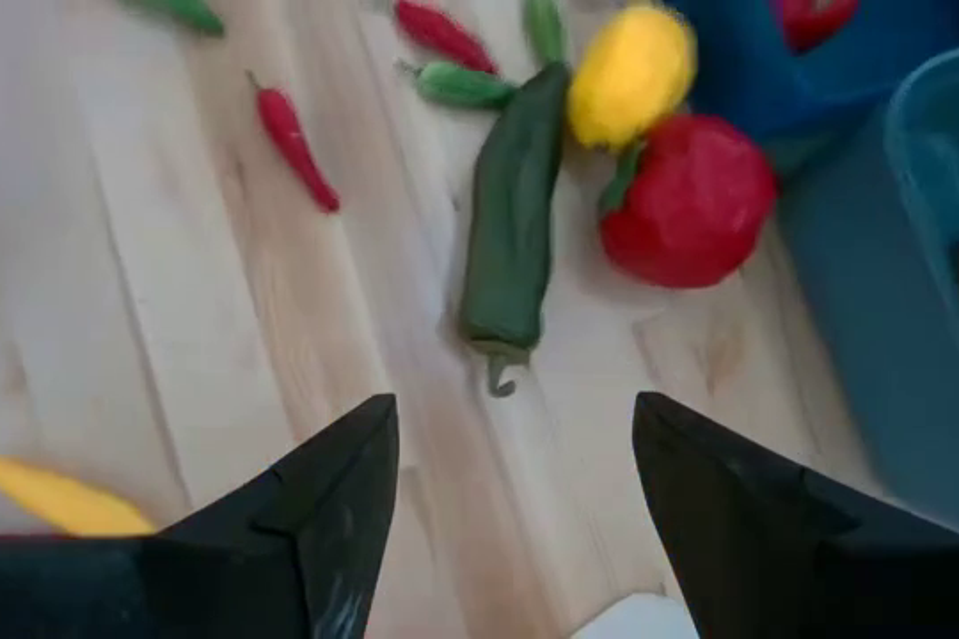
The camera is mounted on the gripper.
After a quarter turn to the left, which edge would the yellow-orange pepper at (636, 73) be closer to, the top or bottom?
top
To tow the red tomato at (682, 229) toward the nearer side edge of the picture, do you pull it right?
yes
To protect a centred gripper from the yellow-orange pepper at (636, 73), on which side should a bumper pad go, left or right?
right
